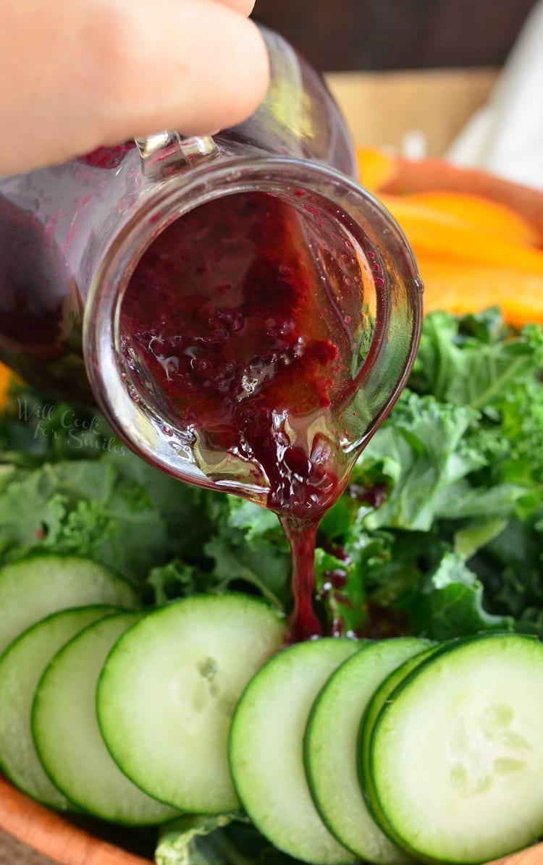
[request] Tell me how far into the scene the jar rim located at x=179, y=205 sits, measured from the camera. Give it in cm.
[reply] 23.3 centimetres
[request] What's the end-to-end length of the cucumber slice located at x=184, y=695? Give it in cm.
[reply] 4.6 centimetres
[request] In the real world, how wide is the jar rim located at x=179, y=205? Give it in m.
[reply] 0.060 metres
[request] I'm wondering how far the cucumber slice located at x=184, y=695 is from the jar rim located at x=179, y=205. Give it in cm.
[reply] 11.9 centimetres
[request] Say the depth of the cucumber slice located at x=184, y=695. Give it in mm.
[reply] 300 millimetres
